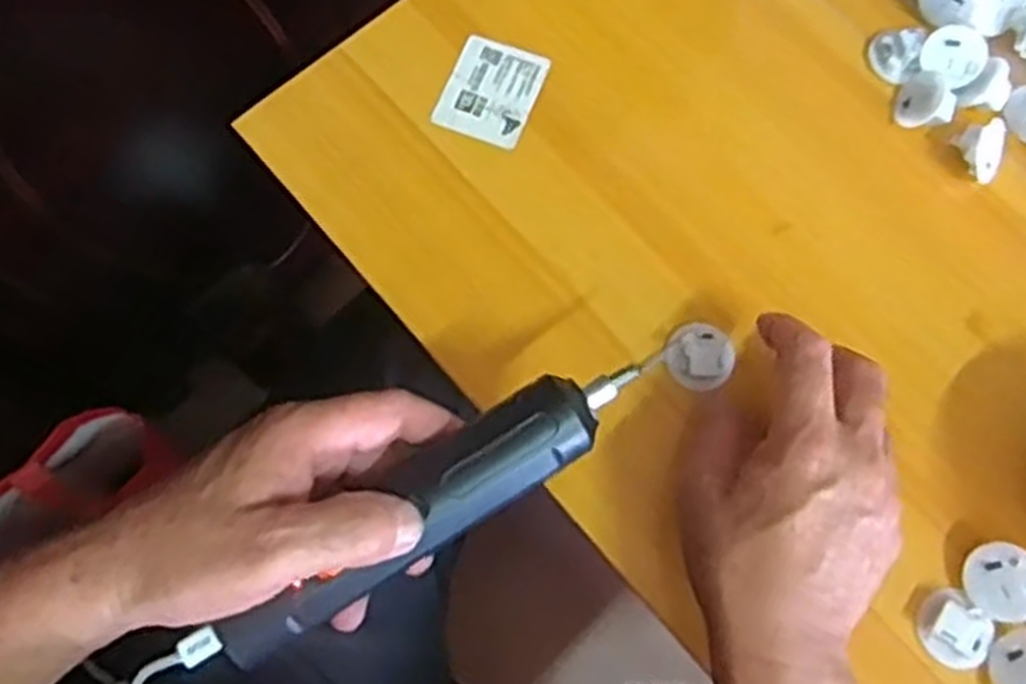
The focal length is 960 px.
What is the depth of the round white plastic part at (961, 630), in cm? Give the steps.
Edges: (954, 589), (954, 671)
Physical size: about 3.8 cm
Apparent size = 671 - 589 = 82 px
Depth = focal length * physical size / apparent size = 960 * 3.8 / 82 = 44.5 cm
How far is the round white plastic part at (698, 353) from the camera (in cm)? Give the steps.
Edges: (659, 357), (736, 357)
Physical size: about 3.9 cm
Apparent size = 736 - 659 = 77 px
Depth = focal length * physical size / apparent size = 960 * 3.9 / 77 = 48.6 cm
